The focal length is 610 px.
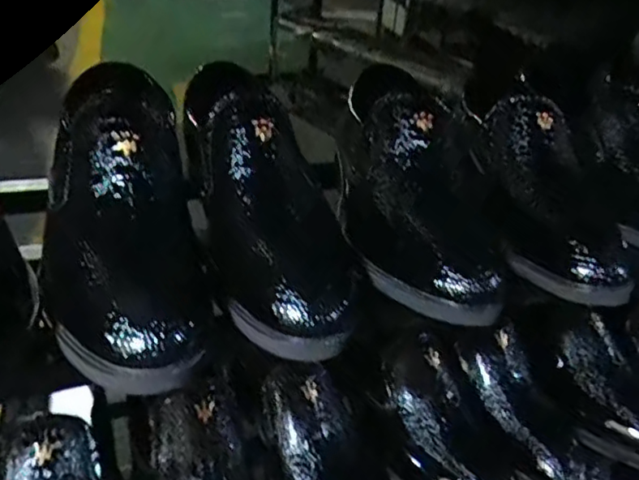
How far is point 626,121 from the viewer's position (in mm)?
525

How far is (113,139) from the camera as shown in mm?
355

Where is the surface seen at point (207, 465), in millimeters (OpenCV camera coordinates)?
(-87, 175, 476)

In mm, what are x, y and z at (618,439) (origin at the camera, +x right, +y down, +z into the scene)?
(292, 196, 598)

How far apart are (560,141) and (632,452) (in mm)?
320

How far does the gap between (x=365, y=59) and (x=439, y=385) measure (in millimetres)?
1855

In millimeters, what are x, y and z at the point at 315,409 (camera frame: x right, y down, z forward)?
(-3, 143, 513)

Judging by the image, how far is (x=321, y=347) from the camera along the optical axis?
31.5 centimetres

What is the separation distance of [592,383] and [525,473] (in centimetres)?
13.9

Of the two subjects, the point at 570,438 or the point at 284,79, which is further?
the point at 284,79

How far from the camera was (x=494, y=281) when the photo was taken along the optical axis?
36.2 cm

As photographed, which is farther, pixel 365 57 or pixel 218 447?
pixel 365 57

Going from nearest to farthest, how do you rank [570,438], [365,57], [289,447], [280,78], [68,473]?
1. [68,473]
2. [289,447]
3. [570,438]
4. [365,57]
5. [280,78]

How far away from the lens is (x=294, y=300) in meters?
0.318

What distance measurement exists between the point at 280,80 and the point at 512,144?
241.5 centimetres

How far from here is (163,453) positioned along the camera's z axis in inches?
18.96

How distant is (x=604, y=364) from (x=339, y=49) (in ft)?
6.168

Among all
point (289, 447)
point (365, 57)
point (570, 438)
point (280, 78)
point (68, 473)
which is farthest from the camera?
point (280, 78)

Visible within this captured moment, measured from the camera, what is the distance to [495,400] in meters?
0.585

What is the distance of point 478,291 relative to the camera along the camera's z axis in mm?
351

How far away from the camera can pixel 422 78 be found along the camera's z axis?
219.3cm
